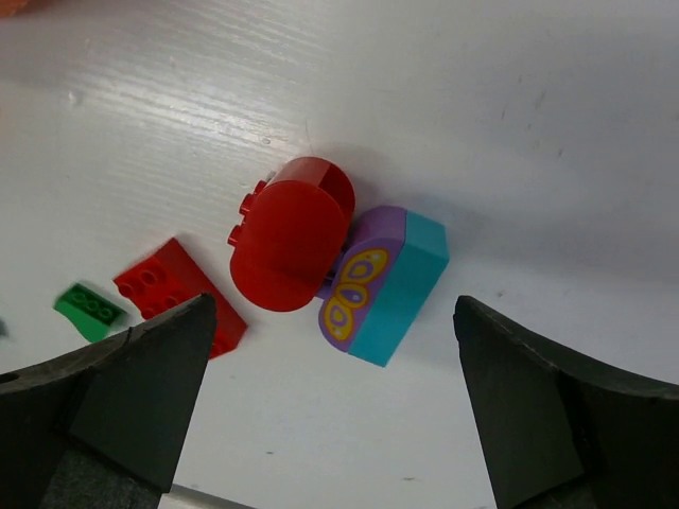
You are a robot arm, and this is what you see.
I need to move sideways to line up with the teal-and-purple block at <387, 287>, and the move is 2.1 cm right.
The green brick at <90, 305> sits 16.2 cm from the gripper's fingertips.
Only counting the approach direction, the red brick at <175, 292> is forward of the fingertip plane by 3.3 cm.
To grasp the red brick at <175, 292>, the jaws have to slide left.
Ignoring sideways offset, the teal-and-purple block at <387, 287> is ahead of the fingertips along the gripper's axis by 1.7 cm.
